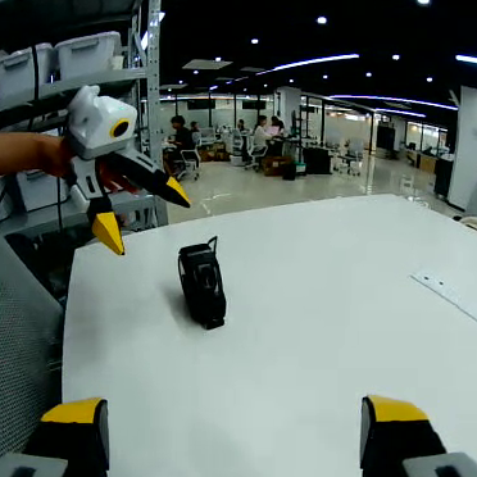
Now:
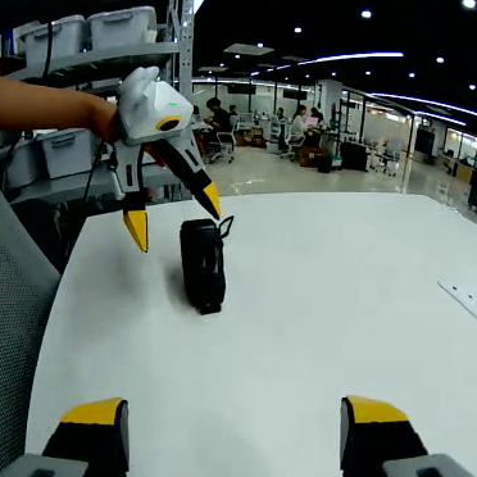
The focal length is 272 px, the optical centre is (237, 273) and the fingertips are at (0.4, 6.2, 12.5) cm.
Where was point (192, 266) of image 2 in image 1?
[195, 288]
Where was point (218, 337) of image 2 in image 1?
[224, 351]
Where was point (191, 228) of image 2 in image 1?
[189, 254]
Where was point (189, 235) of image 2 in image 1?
[188, 260]
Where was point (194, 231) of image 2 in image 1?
[192, 256]
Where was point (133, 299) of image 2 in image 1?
[139, 322]
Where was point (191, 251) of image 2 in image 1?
[192, 275]
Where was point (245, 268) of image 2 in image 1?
[238, 283]
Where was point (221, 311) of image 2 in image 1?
[225, 325]
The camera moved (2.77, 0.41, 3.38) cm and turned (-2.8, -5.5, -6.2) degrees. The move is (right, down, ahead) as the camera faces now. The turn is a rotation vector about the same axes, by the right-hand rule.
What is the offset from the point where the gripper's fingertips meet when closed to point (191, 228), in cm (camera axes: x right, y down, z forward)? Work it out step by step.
Same point in image 1: (189, 254)
Lens distortion: small
With the camera's turn undone = (189, 254) rotated by (2.8, 5.5, 6.2) degrees = (218, 237)
Disparity in x = 218 - 191 = 27 px
Pixels from centre = 218 - 237 = -19 px
Depth = (focal length · move right - pixels from centre · move ahead) / disparity = (272 · 2.77 - (-19) · 3.38) / 27 = (753.44 - (-64.22)) / 27 = 817.66 / 27 = 30.3 cm
Right of the camera = (x - centre x) · depth / focal length = (191 - 237) · 30.3 / 272 = -5.1 cm
Down from the camera = (y - centre y) · depth / focal length = (228 - 273) · 30.3 / 272 = -5.0 cm
Offset = (right, down, depth) - fingertips = (-5.1, -5.0, 30.3) - (0.4, 6.2, 12.5) = (-5.5, -11.2, 17.8) cm
Would the fingertips close on that exact spot? no
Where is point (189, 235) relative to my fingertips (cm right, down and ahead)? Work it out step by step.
Same point in image 1: (188, 260)
Lens distortion: small
With the camera's turn undone = (188, 260) rotated by (2.8, 5.5, 6.2) degrees = (217, 243)
Disparity in x = 217 - 189 = 28 px
Pixels from centre = 217 - 237 = -20 px
Depth = (focal length · move right - pixels from centre · move ahead) / disparity = (272 · 2.77 - (-20) · 3.38) / 28 = (753.44 - (-67.6)) / 28 = 821.04 / 28 = 29.3 cm
Right of the camera ≈ -5.3 cm
Down from the camera ≈ -4.2 cm
Offset = (right, down, depth) - fingertips = (-5.3, -4.2, 29.3) - (0.4, 6.2, 12.5) = (-5.7, -10.4, 16.8) cm
Would the fingertips close on that exact spot? no
